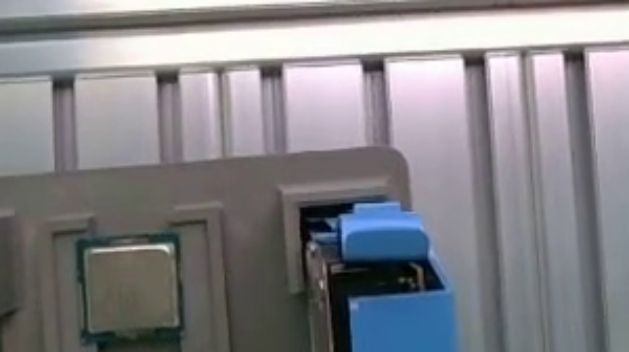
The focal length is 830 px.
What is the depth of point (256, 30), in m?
0.320
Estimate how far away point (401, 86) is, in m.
0.320
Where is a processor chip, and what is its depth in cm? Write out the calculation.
Pixel: (128, 273)
Endpoints: (126, 237), (132, 340)
Span in pixels = √((132 - 126)² + (340 - 237)²) = 103 px
Real span ≈ 3.6 cm
Distance from the camera = focal length · real span / span in pixels = 830 · 3.6 / 103 = 29.0 cm
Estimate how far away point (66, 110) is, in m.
0.316
